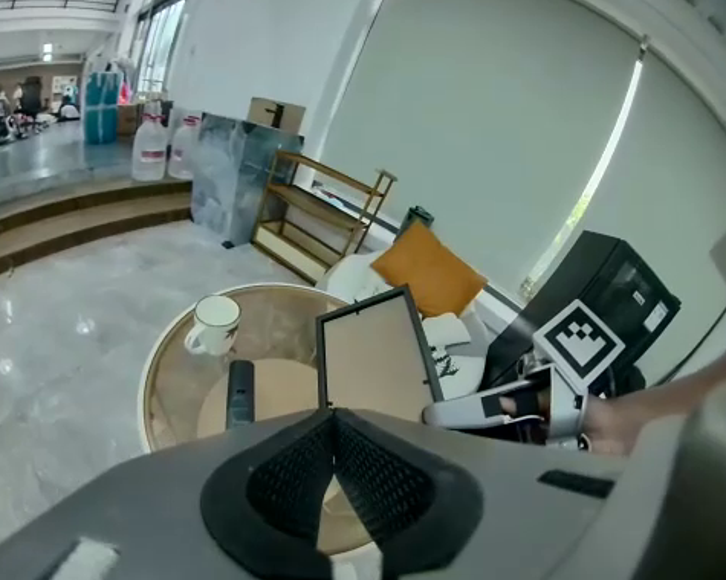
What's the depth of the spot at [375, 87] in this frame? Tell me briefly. I'd say 1.32 m.
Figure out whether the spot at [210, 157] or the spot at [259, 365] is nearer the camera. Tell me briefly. The closer one is the spot at [259, 365].
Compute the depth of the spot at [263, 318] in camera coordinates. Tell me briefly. It's 0.60 m away.
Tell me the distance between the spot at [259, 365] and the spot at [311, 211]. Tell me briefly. The distance is about 0.92 m.
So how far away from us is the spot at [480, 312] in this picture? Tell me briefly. Around 1.41 m.
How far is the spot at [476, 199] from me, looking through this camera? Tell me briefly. About 1.39 m.
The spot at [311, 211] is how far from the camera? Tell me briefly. I'd say 1.26 m.
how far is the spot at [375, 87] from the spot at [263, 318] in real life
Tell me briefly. Around 1.69 m, point to point.
